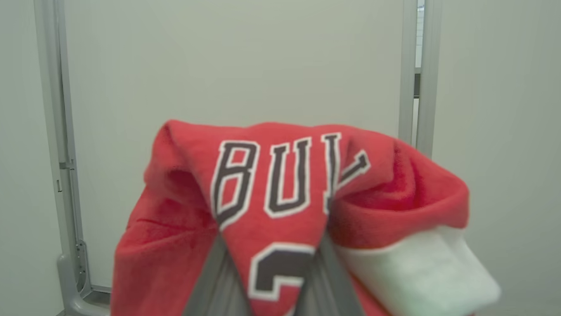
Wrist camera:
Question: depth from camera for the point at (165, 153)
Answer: About 9.4 centimetres

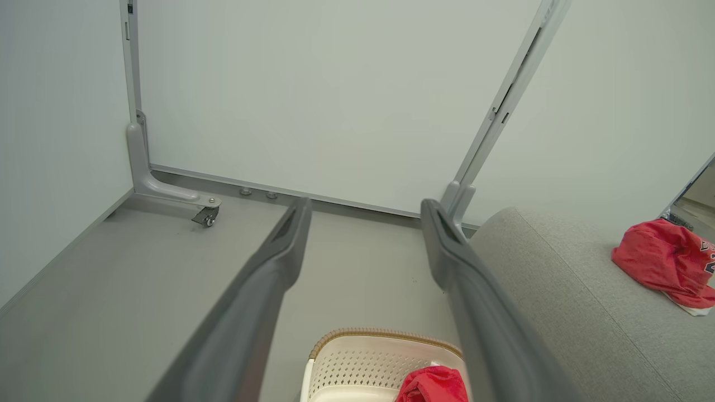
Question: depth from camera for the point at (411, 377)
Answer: About 47.0 centimetres

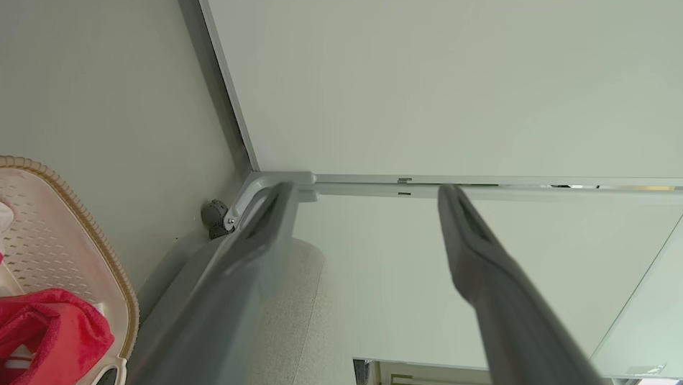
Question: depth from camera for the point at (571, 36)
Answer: About 63.5 centimetres

